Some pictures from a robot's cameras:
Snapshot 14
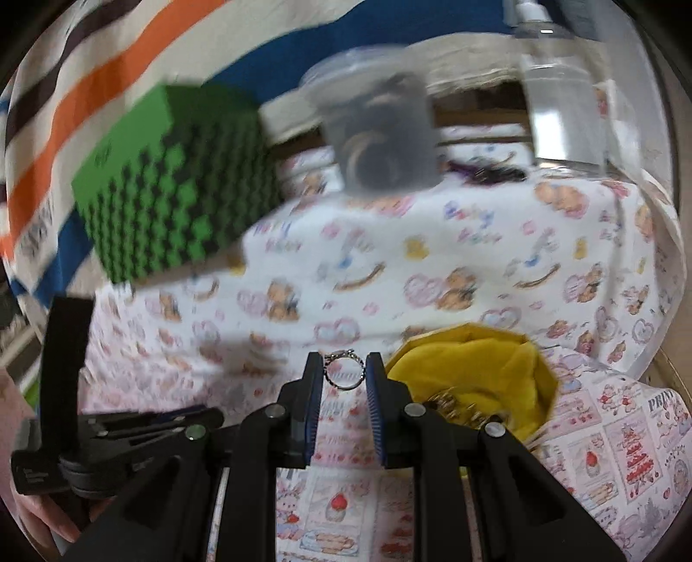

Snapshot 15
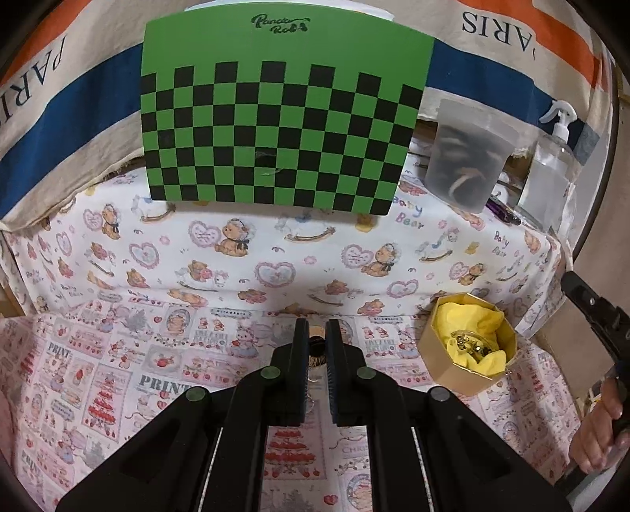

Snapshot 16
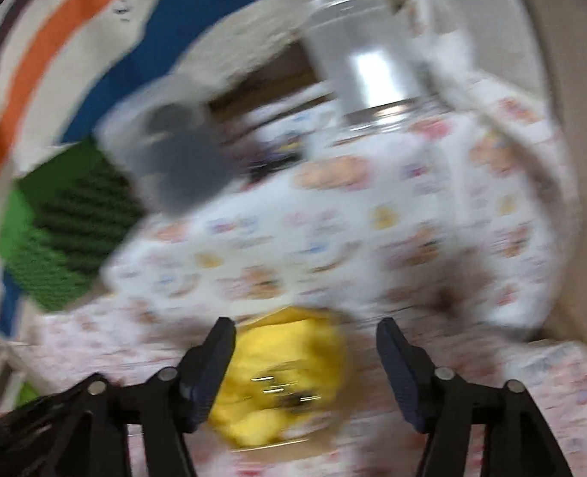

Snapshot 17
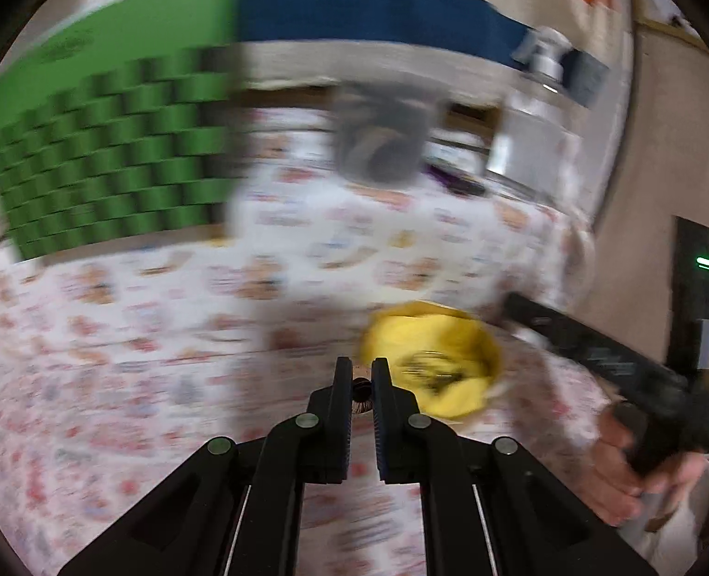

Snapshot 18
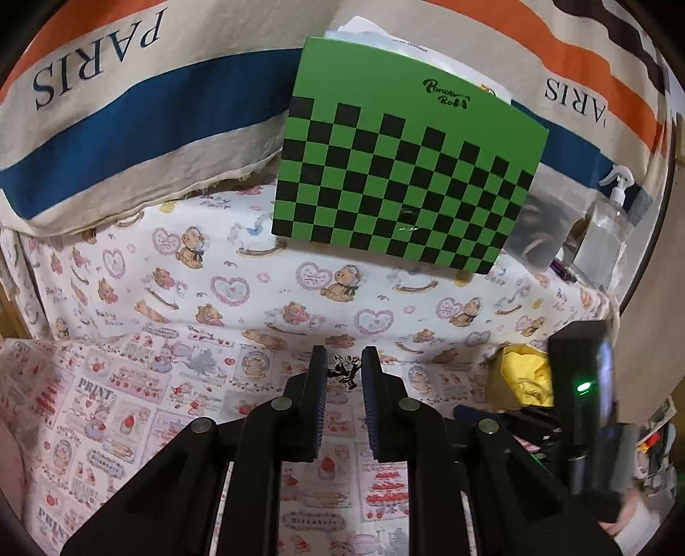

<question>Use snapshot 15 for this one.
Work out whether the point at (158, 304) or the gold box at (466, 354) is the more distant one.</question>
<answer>the point at (158, 304)</answer>
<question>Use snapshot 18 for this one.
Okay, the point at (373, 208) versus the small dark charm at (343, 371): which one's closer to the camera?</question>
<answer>the small dark charm at (343, 371)</answer>
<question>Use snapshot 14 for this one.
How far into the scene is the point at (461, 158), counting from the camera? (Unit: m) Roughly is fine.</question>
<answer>0.21 metres</answer>
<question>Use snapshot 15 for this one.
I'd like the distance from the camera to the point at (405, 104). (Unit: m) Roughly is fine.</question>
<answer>0.11 metres</answer>
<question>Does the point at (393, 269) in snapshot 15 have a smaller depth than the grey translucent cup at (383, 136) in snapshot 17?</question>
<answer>no</answer>
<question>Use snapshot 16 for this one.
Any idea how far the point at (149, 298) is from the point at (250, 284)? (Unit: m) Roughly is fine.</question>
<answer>0.10 metres</answer>
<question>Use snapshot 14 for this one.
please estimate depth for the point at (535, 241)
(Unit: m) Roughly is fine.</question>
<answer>0.14 metres</answer>
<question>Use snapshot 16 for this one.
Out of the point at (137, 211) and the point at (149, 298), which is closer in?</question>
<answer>the point at (149, 298)</answer>
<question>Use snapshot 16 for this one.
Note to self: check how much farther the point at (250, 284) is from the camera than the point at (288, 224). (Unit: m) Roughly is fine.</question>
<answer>0.04 metres</answer>
